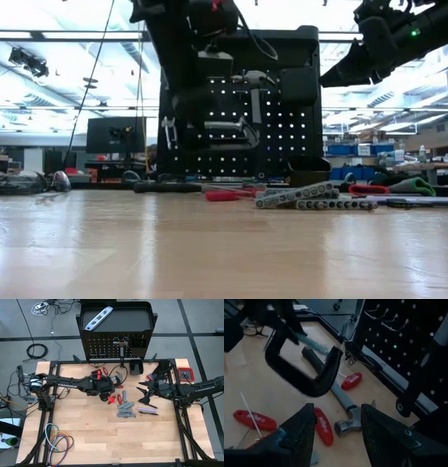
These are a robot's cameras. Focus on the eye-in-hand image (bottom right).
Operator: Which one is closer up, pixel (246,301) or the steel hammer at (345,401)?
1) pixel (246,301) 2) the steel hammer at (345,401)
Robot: 1)
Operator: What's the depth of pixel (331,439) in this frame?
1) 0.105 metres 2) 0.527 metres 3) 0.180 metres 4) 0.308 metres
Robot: 4)
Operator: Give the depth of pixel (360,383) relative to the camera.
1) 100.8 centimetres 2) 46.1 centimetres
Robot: 2)
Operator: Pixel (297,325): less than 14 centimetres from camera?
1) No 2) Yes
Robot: 1)
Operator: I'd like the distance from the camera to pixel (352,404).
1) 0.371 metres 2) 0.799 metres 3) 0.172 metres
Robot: 1)
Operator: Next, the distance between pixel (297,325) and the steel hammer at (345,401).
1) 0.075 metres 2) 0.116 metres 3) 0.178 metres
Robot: 3)
